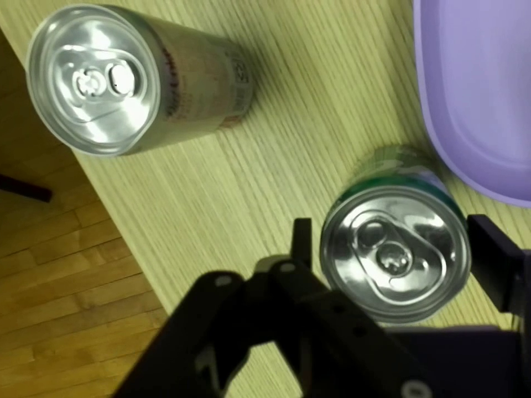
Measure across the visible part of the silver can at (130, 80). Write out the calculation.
True size: about 10.5 cm
Endpoints: (27, 80), (251, 80)
Size in pixels = 251 - 27 = 224 px
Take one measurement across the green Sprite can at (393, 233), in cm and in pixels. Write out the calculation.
True size: about 5.6 cm
Endpoints: (341, 194), (463, 285)
Size in pixels = sqrt((463 - 341)^2 + (285 - 194)^2) = 152 px
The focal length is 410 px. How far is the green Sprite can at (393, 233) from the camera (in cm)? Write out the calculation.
Distance from the camera = focal length * true size / size in pixels = 410 * 5.6 / 152 = 15.1 cm
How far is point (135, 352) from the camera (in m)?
1.21
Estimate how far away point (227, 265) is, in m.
0.28
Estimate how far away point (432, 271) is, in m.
0.15
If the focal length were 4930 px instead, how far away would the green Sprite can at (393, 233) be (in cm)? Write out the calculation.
Distance from the camera = focal length * true size / size in pixels = 4930 * 5.6 / 152 = 181.6 cm
